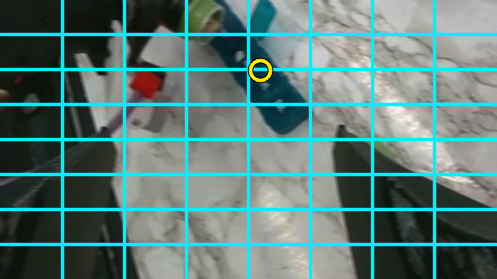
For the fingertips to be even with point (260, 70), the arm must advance 20.7 cm.
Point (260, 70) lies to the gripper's right.
